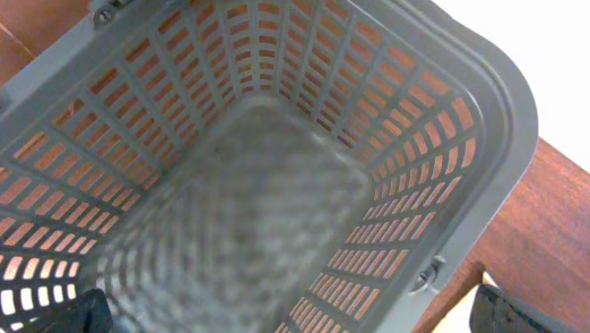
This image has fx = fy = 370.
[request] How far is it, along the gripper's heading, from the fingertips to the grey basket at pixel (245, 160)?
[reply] ~380 millimetres
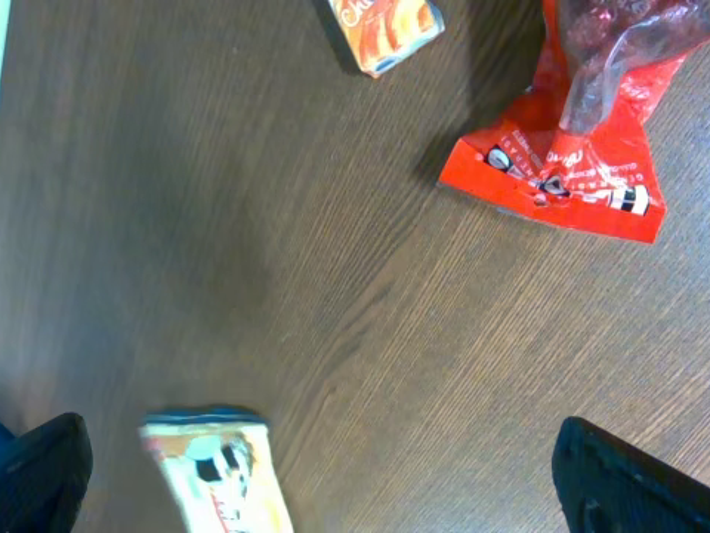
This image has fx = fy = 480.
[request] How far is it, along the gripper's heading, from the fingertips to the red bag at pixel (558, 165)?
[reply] ~174 millimetres
